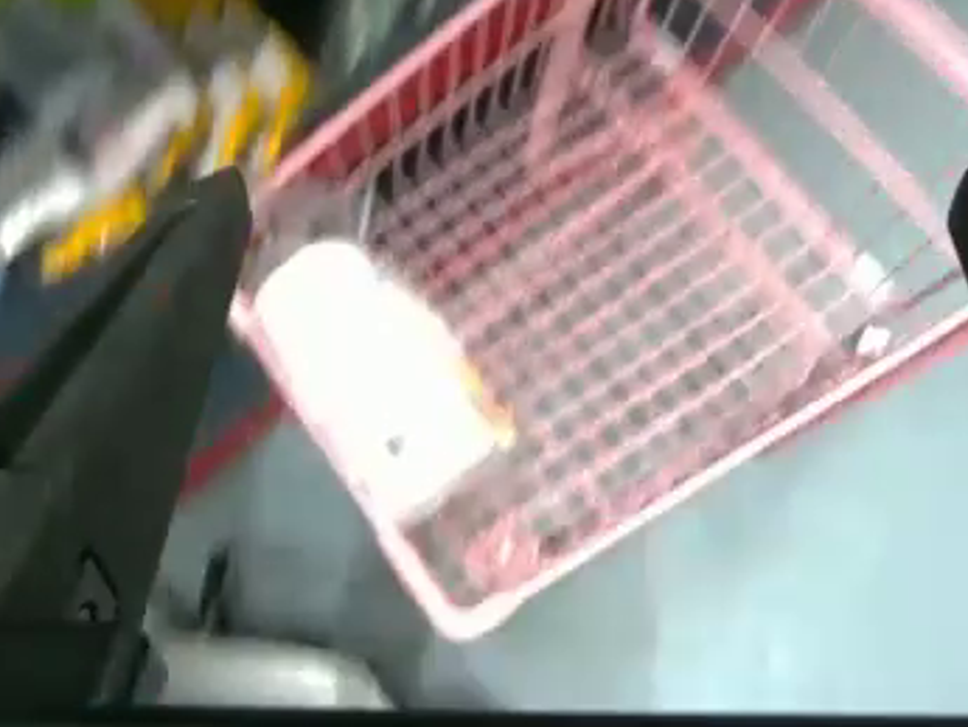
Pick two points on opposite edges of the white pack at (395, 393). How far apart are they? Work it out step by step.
Actual size ~ 16.9 cm
Opposite edges: (280, 265), (467, 474)
Apparent size = sqrt((467 - 280)**2 + (474 - 265)**2) = 280 px
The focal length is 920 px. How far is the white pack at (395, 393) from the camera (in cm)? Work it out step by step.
Depth = focal length * actual size / apparent size = 920 * 16.9 / 280 = 55.5 cm
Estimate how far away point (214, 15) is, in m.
0.844
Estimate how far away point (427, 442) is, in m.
0.526
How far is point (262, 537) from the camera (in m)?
1.164
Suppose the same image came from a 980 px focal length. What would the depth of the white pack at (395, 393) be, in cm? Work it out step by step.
Depth = focal length * actual size / apparent size = 980 * 16.9 / 280 = 59.1 cm
